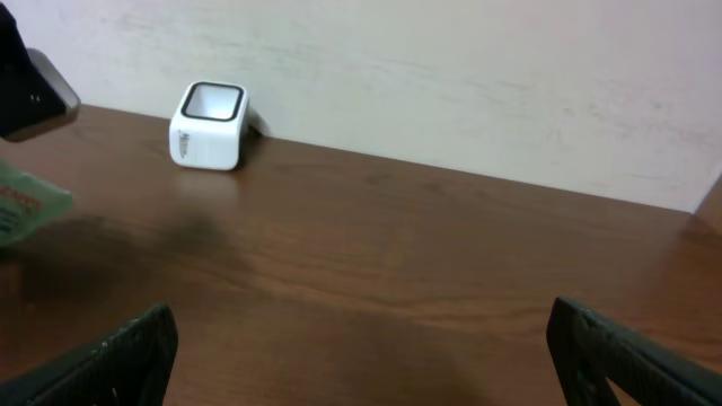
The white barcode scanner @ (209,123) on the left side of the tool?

Yes.

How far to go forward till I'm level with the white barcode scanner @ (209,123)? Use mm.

384 millimetres.

